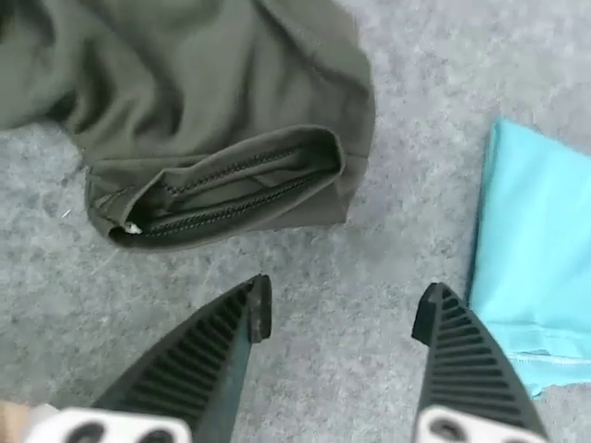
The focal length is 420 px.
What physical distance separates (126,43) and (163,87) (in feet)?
0.08

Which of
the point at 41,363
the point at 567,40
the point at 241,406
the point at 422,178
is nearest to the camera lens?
the point at 41,363

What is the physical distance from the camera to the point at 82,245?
18.3cm

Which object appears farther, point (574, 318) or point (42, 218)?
point (574, 318)

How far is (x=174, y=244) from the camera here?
0.18 m

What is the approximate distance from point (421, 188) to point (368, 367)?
0.11m

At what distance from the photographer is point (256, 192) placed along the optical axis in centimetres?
20.5

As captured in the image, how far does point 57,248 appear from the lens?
179 millimetres

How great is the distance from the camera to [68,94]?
180 millimetres

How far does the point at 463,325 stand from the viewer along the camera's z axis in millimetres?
106

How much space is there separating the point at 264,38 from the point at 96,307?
153 mm

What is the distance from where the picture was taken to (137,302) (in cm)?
19.2

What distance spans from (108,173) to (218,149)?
0.166 feet

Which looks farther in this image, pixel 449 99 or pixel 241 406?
pixel 449 99

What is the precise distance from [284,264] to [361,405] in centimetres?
9.8

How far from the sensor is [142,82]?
19.1 cm

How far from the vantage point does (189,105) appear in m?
0.20

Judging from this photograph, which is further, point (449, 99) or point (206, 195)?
point (449, 99)

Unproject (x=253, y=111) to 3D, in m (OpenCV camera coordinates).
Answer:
(-0.026, -0.056, 0.211)

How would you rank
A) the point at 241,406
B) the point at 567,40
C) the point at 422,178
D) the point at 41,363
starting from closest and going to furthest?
the point at 41,363, the point at 241,406, the point at 422,178, the point at 567,40

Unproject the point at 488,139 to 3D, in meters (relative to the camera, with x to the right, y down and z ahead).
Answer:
(0.122, -0.055, 0.277)

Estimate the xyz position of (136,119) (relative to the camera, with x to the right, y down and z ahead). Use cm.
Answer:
(-7.6, -4.7, 19.0)

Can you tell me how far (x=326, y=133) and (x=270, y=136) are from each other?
0.03m
